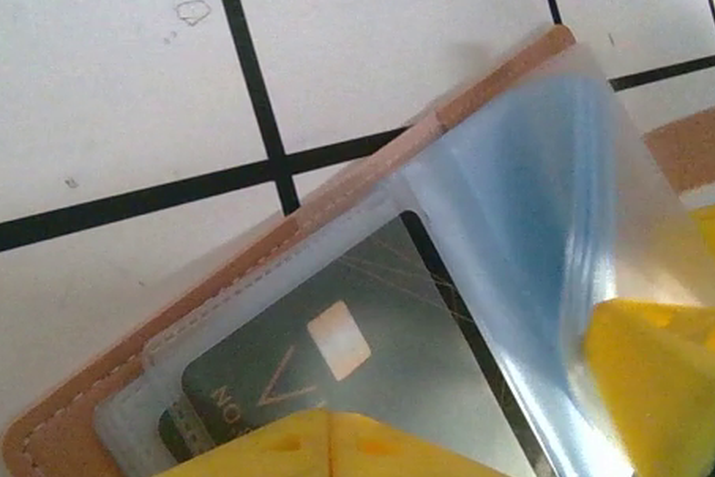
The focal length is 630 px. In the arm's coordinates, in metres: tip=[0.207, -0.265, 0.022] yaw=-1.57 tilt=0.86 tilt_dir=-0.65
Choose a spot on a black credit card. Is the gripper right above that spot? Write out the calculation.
Black credit card: at (362, 357)
Spot straight below the gripper: (272, 433)
Gap right in the picture ~ 0.011 m
Gap up in the picture ~ 0.013 m
Picture right, in the arm's axes = (cos(yaw), sin(yaw)) = (cos(-1.57), sin(-1.57)) = (0.001, -1.000)
Picture up, in the arm's axes = (-sin(yaw), cos(yaw)) = (1.000, 0.001)
Move = gap right * picture right + gap up * picture up = 0.011 * (0.001, -1.000) + 0.013 * (1.000, 0.001) = (0.013, -0.011) m
Goal = tip + move = (0.207, -0.265) + (0.013, -0.011) = (0.220, -0.276) m
Length of the move = sqrt(0.013**2 + (-0.011)**2) = 0.017 m
Lined up (within 0.02 m)? 0.017 < 0.02, so yes
